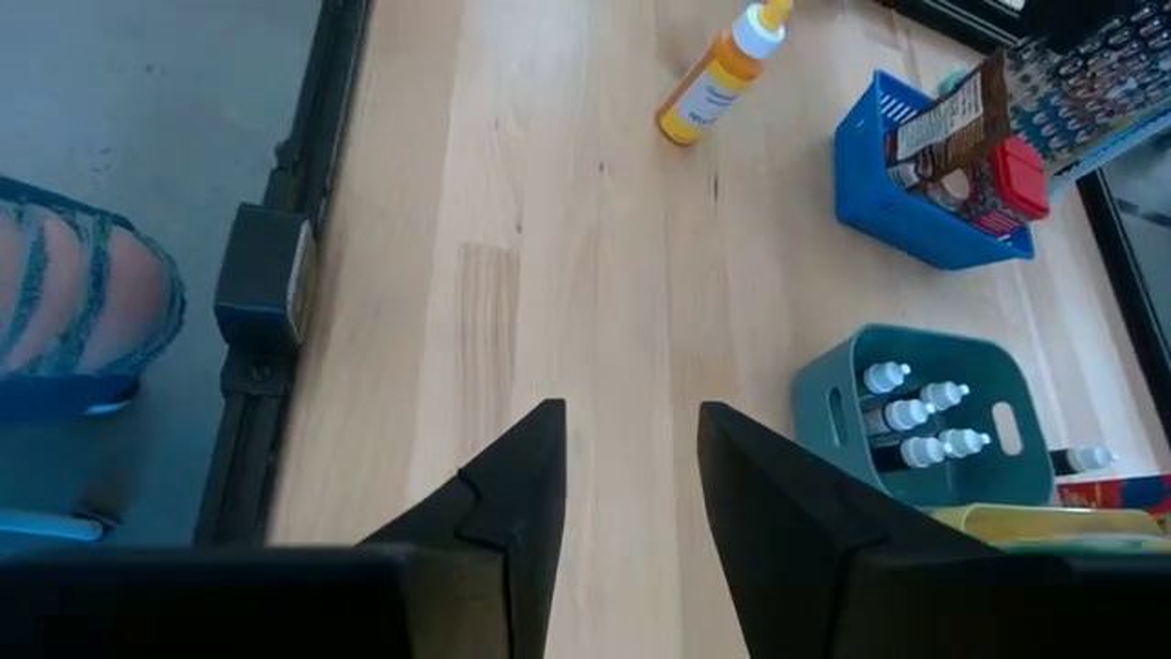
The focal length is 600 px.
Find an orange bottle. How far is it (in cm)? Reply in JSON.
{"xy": [729, 66], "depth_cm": 35.0}
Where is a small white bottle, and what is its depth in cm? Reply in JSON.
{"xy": [901, 414], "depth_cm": 36.0}
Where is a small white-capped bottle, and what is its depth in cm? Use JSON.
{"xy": [917, 451], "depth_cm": 35.3}
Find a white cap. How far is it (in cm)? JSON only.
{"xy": [884, 376], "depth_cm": 35.9}
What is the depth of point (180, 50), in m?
1.141
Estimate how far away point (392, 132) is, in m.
0.326
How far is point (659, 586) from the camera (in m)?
0.298
